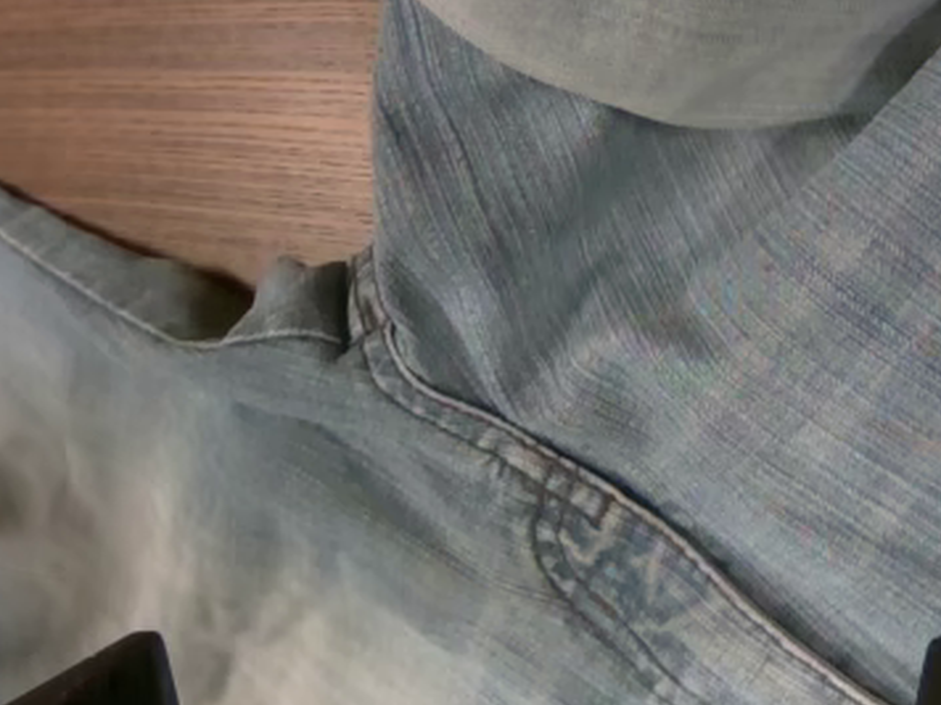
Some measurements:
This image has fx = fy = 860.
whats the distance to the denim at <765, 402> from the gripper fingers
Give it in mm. About 115 millimeters
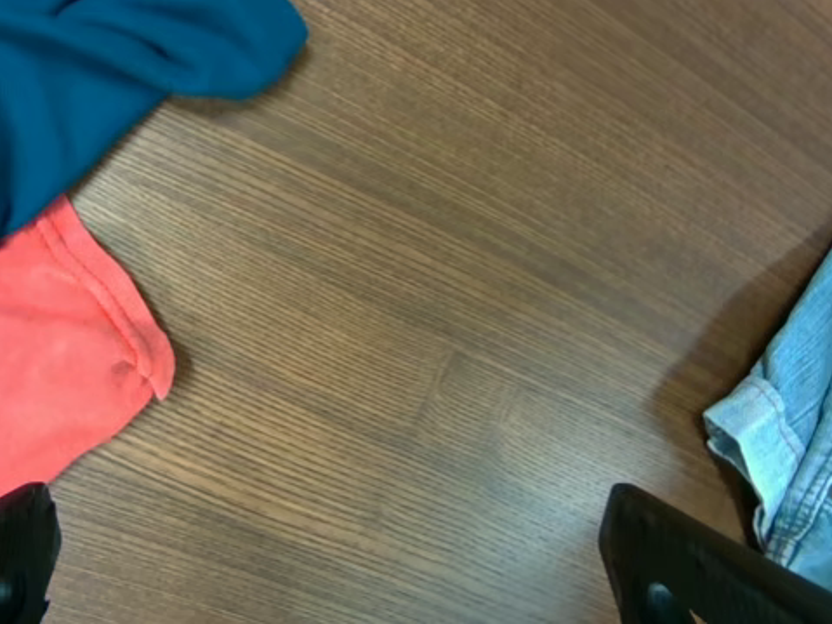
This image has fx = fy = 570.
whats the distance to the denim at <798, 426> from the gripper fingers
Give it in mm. About 294 millimeters
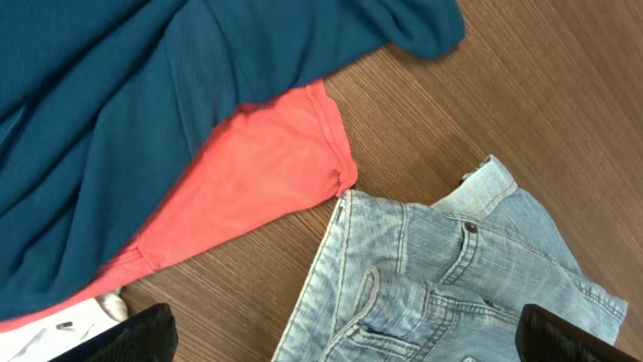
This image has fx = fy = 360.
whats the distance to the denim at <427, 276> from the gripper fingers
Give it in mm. About 148 millimeters
